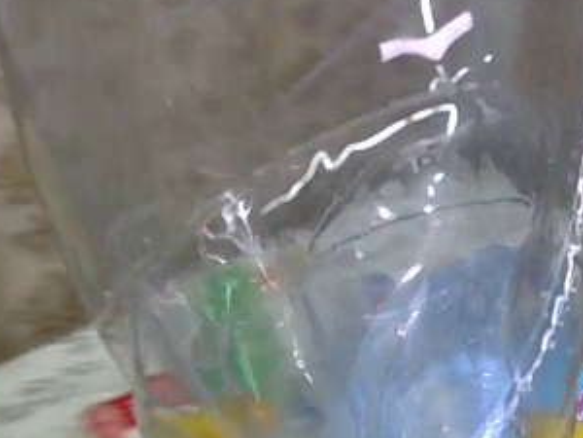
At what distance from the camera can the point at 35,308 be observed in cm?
68.1

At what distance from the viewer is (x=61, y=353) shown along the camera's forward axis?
2.201 feet

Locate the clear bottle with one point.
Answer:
(317, 291)

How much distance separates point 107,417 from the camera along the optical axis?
1.845ft

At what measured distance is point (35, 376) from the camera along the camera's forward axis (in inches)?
25.61
